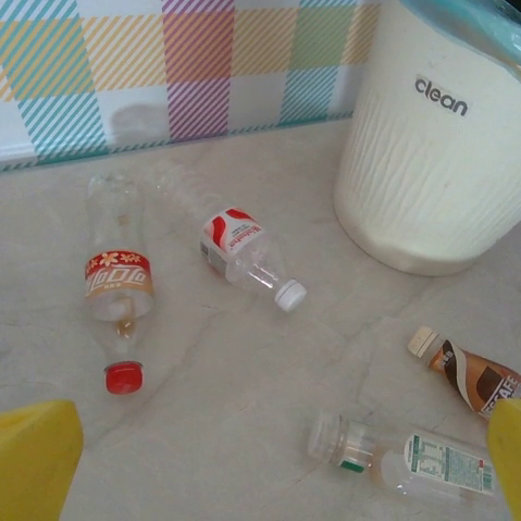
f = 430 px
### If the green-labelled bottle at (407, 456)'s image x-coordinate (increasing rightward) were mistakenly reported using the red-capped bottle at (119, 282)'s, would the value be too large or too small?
too small

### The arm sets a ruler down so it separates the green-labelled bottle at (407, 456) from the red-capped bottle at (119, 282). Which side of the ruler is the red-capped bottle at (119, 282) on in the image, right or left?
left

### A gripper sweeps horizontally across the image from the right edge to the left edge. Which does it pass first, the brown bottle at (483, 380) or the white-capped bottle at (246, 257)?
the brown bottle

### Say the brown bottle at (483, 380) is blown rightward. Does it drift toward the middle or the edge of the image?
the edge

